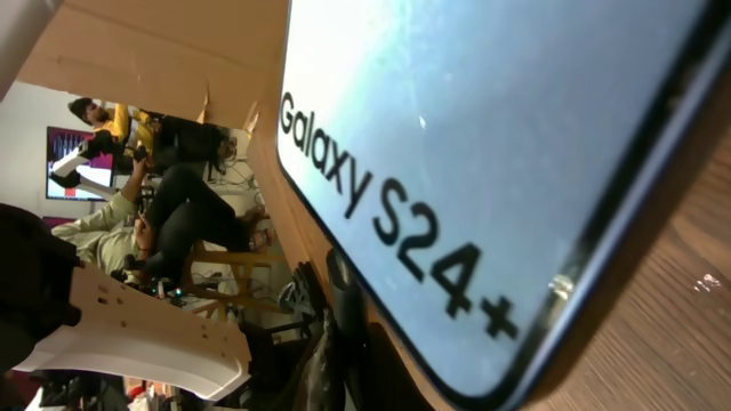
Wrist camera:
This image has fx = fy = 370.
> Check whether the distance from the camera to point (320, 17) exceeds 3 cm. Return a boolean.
True
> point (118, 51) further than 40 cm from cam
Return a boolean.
True
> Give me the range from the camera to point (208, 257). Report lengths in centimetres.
217 cm
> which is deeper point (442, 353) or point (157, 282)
Point (157, 282)
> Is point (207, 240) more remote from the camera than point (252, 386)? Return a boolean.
True
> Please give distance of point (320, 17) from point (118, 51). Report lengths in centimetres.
79 cm
